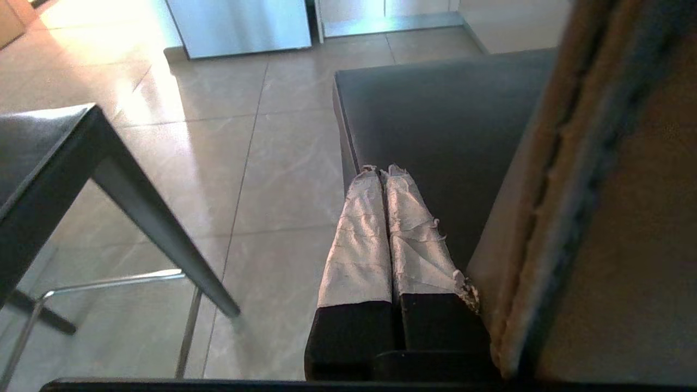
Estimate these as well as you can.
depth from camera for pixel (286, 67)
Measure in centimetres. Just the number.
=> 166.5
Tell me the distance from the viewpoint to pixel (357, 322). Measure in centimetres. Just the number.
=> 7.6
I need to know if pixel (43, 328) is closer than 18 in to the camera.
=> no
